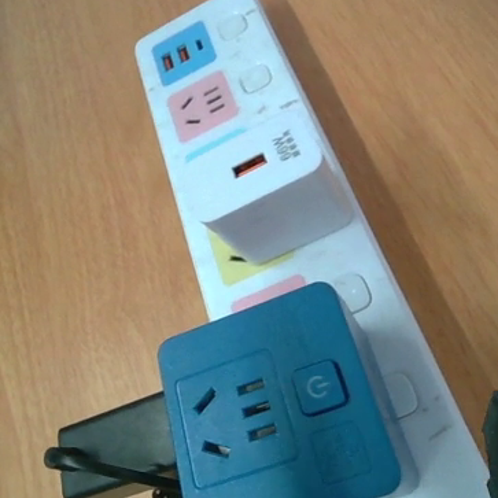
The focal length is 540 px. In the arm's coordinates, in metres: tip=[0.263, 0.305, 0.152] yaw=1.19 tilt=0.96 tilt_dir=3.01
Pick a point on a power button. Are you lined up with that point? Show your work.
Power button: at (320, 387)
Going straight down, the gripper lands at: (303, 450)
Offset right in the picture ≈ 0.006 m
Offset up in the picture ≈ 0.015 m
Picture right, in the arm's axes = (cos(yaw), sin(yaw)) = (cos(1.19), sin(1.19)) = (0.372, 0.928)
Picture up, in the arm's axes = (-sin(yaw), cos(yaw)) = (-0.928, 0.372)
Move = offset right × picture right + offset up × picture up = 0.006 × (0.372, 0.928) + 0.015 × (-0.928, 0.372) = (-0.012, 0.011) m
Goal = tip + move = (0.263, 0.305) + (-0.012, 0.011) = (0.251, 0.316) m
Length of the move = √((-0.012)² + 0.011²) = 0.016 m
Lined up (within 0.02 m)? 0.016 < 0.02, so yes
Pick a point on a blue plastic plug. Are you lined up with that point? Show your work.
Blue plastic plug: at (280, 436)
Going straight down, the gripper lands at: (303, 450)
Offset right in the picture ≈ -0.007 m
Offset up in the picture ≈ 0.004 m
Picture right, in the arm's axes = (cos(yaw), sin(yaw)) = (cos(1.19), sin(1.19)) = (0.372, 0.928)
Picture up, in the arm's axes = (-sin(yaw), cos(yaw)) = (-0.928, 0.372)
Move = offset right × picture right + offset up × picture up = -0.007 × (0.372, 0.928) + 0.004 × (-0.928, 0.372) = (-0.006, -0.005) m
Goal = tip + move = (0.263, 0.305) + (-0.006, -0.005) = (0.257, 0.300) m
Length of the move = √((-0.006)² + (-0.005)²) = 0.008 m
Lined up (within 0.02 m)? 0.008 < 0.02, so yes
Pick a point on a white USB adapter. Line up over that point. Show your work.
White USB adapter: at (265, 190)
Going straight down, the gripper lands at: (303, 450)
Offset right in the picture ≈ -0.010 m
Offset up in the picture ≈ 0.084 m
Picture right, in the arm's axes = (cos(yaw), sin(yaw)) = (cos(1.19), sin(1.19)) = (0.372, 0.928)
Picture up, in the arm's axes = (-sin(yaw), cos(yaw)) = (-0.928, 0.372)
Move = offset right × picture right + offset up × picture up = -0.010 × (0.372, 0.928) + 0.084 × (-0.928, 0.372) = (-0.082, 0.022) m
Goal = tip + move = (0.263, 0.305) + (-0.082, 0.022) = (0.181, 0.327) m
Length of the move = √((-0.082)² + 0.022²) = 0.085 m
Lined up before moving (within 0.02 m)? 0.085 ≥ 0.02, so no
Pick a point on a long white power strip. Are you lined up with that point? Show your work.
Long white power strip: at (218, 78)
Going straight down, the gripper lands at: (303, 450)
Offset right in the picture ≈ -0.047 m
Offset up in the picture ≈ 0.188 m
Picture right, in the arm's axes = (cos(yaw), sin(yaw)) = (cos(1.19), sin(1.19)) = (0.372, 0.928)
Picture up, in the arm's axes = (-sin(yaw), cos(yaw)) = (-0.928, 0.372)
Move = offset right × picture right + offset up × picture up = -0.047 × (0.372, 0.928) + 0.188 × (-0.928, 0.372) = (-0.192, 0.026) m
Goal = tip + move = (0.263, 0.305) + (-0.192, 0.026) = (0.071, 0.331) m
Length of the move = √((-0.192)² + 0.026²) = 0.194 m
Lined up (within 0.02 m)? 0.194 ≥ 0.02, so no
